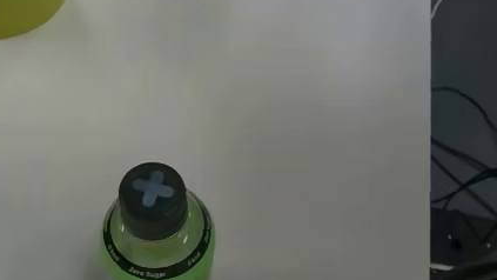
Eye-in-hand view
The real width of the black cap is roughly three centimetres.
